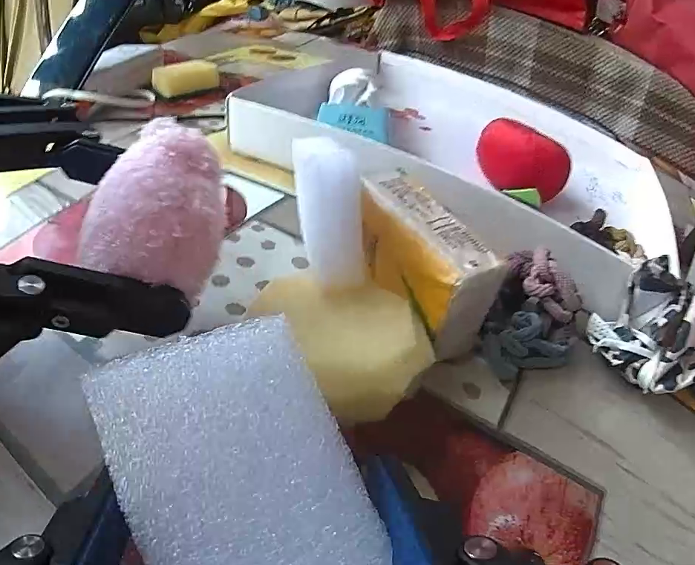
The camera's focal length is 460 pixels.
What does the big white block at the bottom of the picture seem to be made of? It seems to be made of plastic foam.
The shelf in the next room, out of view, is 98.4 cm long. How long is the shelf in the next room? The shelf in the next room is 98.4 cm long.
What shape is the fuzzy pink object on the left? It is a rounded, egg-like shape that narrows towards the top.
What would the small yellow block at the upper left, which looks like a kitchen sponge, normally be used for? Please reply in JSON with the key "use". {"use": "washing dishes and wiping surfaces"}
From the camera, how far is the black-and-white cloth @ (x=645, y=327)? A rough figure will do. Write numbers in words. Seven inches.
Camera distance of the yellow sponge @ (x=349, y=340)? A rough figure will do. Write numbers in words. Six inches.
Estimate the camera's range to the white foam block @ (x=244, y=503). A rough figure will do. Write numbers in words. Three inches.
